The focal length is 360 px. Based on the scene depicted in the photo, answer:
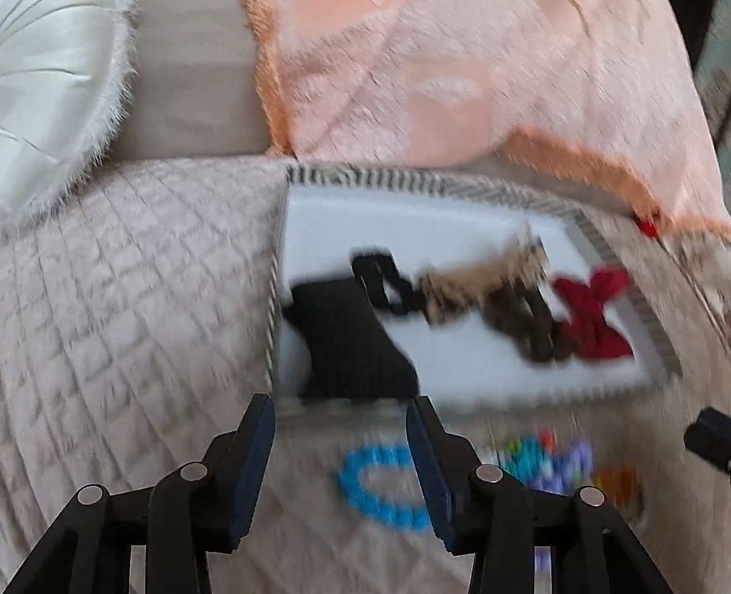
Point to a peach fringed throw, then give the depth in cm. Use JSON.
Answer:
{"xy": [460, 49], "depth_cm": 33.6}

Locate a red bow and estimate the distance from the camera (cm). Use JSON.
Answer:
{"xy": [592, 321], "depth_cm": 25.3}

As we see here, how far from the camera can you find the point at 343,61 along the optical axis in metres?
0.335

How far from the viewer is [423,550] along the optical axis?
0.468 feet

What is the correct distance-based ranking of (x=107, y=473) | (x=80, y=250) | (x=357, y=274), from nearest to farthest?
(x=107, y=473)
(x=357, y=274)
(x=80, y=250)

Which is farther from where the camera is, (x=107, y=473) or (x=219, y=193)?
(x=219, y=193)

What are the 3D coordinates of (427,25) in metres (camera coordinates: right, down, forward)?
(0.078, -0.313, 0.324)

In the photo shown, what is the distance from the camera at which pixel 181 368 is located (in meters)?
0.194

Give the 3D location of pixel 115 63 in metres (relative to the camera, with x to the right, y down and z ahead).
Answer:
(-0.250, -0.251, 0.246)

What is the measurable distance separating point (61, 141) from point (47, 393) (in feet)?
0.818

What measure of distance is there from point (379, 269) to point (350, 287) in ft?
0.146

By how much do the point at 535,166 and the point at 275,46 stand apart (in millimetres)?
351

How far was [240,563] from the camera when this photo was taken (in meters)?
0.124

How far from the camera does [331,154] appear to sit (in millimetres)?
402

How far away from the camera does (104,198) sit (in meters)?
0.305

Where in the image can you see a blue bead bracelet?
[379,485]

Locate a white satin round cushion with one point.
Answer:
[14,93]

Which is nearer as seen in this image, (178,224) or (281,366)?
(281,366)

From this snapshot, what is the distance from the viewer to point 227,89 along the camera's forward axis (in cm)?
36.9

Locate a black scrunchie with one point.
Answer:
(382, 283)

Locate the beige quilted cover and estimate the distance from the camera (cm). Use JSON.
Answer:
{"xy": [69, 347], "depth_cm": 18.5}

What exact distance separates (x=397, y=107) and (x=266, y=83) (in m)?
0.151

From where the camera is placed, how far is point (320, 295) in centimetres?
20.1
